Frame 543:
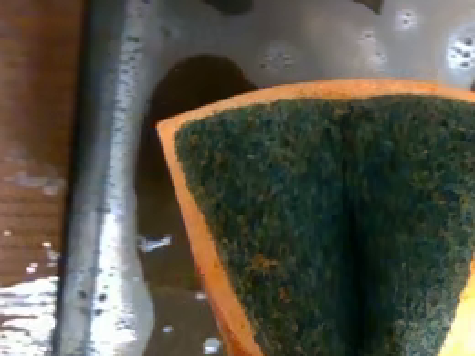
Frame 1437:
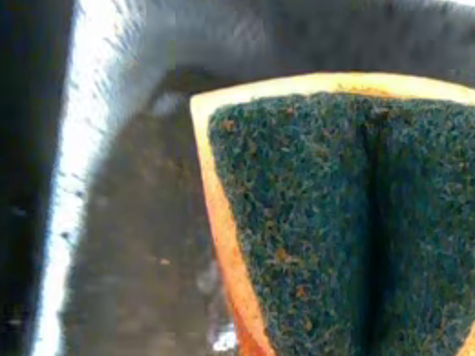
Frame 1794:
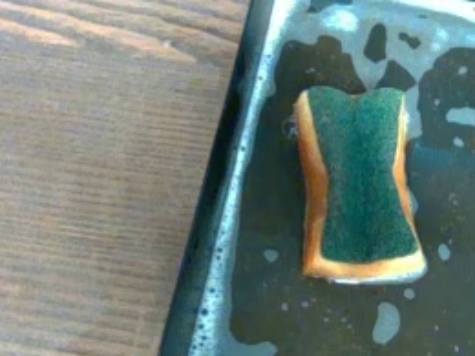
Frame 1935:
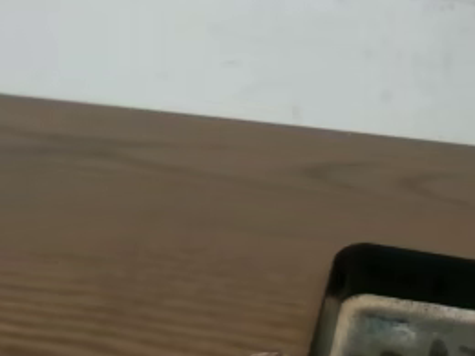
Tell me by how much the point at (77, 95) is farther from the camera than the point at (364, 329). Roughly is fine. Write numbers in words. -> twenty-nine centimetres
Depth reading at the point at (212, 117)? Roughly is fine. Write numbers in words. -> sixty-one centimetres
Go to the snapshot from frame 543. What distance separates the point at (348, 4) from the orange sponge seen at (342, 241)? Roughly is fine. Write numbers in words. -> nine centimetres
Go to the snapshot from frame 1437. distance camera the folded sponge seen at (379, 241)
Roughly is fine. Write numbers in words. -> eight centimetres
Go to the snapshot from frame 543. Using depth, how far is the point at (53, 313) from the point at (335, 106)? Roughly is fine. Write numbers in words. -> eleven centimetres
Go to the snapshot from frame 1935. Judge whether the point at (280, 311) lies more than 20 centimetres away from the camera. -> yes
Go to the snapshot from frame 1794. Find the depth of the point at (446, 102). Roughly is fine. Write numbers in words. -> thirty-one centimetres
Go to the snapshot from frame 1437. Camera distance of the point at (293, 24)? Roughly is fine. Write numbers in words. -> sixteen centimetres
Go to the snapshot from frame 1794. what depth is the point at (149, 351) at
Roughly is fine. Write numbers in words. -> twenty-seven centimetres
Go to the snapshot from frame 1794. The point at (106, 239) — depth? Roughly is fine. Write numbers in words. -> twenty-nine centimetres
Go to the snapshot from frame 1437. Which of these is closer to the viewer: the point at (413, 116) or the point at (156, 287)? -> the point at (413, 116)
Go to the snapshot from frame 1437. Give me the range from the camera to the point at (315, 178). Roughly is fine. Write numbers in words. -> eight centimetres
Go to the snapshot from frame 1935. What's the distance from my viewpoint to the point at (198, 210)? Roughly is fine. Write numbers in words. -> forty-six centimetres
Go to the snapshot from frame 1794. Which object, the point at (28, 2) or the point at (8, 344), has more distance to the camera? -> the point at (28, 2)
